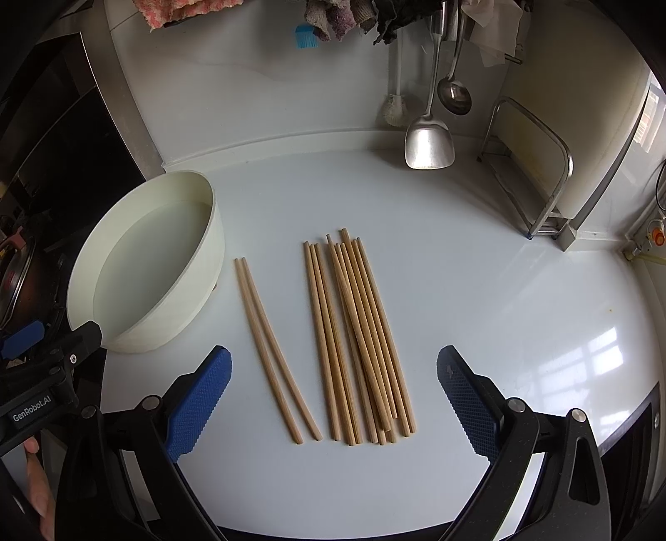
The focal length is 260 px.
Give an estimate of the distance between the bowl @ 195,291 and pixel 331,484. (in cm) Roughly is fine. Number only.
24
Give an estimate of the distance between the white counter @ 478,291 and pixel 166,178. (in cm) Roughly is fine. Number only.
49
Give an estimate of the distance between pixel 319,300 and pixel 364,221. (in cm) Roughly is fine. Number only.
13
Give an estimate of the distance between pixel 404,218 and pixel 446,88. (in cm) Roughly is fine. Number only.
23
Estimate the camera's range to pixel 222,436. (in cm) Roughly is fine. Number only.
21
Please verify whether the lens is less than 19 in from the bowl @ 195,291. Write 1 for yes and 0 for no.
1
